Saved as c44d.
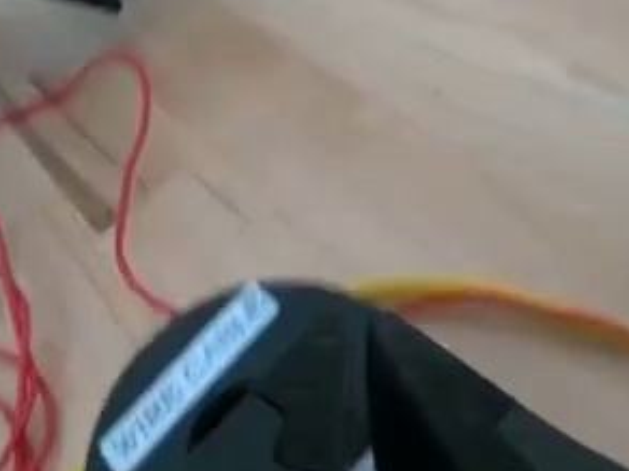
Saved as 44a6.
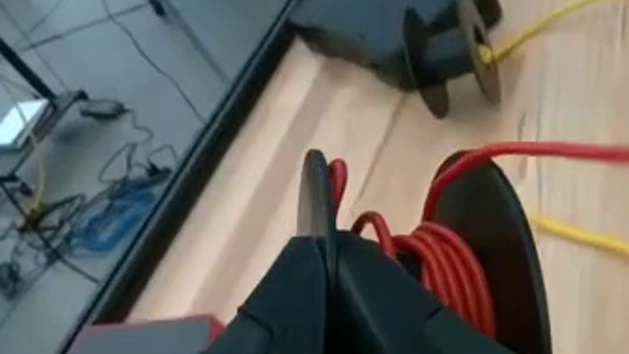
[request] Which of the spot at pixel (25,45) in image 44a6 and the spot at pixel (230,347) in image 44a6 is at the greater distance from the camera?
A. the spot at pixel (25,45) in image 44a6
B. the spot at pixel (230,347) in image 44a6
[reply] A
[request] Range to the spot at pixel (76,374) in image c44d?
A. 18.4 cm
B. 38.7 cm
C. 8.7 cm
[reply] A
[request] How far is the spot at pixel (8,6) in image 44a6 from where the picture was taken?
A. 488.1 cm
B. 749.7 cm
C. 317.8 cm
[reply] A
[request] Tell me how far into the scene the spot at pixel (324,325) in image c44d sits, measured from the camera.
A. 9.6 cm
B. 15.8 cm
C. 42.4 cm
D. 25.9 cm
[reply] A
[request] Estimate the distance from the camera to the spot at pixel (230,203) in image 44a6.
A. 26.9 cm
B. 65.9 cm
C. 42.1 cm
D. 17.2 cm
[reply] C
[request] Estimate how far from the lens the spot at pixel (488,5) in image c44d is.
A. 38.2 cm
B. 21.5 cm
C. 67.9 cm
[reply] B
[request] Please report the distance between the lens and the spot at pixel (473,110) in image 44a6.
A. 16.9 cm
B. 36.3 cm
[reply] B
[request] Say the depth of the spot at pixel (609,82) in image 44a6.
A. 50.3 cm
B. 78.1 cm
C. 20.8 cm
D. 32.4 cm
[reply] D
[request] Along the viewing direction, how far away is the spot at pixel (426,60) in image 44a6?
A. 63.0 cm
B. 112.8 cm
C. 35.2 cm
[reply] C
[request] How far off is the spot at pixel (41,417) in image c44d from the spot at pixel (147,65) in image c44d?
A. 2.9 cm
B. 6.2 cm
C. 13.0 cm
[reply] C
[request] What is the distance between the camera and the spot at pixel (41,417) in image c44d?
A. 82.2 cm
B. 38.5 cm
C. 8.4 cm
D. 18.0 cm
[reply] D
